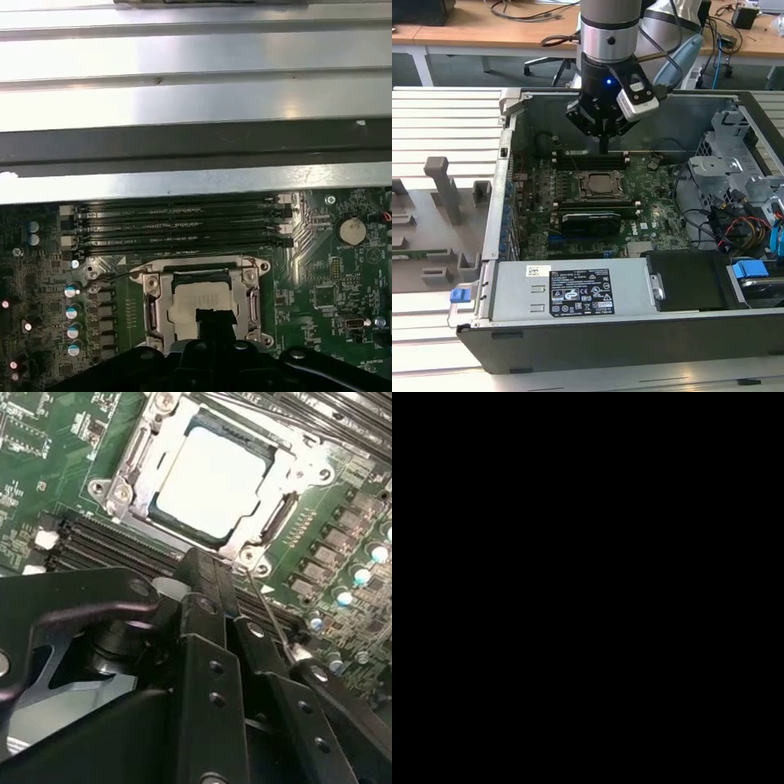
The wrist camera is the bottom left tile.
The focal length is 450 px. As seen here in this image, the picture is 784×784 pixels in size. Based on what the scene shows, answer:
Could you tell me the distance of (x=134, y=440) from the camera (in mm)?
207

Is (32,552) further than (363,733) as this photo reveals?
Yes

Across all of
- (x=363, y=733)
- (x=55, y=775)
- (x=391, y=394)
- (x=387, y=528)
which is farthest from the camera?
(x=387, y=528)

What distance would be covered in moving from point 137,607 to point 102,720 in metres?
0.04

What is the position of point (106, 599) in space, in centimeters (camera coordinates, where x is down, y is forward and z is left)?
(0.3, 9.9, 2.0)

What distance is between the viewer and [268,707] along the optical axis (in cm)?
9.6

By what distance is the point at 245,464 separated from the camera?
0.21m

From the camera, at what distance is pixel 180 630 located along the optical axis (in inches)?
4.18

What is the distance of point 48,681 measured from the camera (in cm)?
9.5

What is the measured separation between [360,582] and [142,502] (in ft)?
0.39

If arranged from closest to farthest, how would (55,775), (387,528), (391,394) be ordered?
1. (55,775)
2. (391,394)
3. (387,528)

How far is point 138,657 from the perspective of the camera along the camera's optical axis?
0.365ft

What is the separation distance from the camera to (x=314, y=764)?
7.7cm

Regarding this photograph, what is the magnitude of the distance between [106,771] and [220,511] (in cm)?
16.9

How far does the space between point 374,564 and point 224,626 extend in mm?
154

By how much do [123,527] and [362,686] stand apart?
17.5 centimetres

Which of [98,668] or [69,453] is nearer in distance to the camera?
[98,668]

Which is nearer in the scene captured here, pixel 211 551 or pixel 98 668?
pixel 98 668

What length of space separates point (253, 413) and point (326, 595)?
105 mm

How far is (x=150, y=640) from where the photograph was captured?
111mm

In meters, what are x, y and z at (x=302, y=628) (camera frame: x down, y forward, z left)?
(0.022, 0.250, -0.058)

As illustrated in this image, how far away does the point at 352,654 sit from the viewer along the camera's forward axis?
26.9 cm

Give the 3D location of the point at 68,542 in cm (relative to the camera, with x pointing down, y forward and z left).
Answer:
(-2.4, 22.8, 6.6)
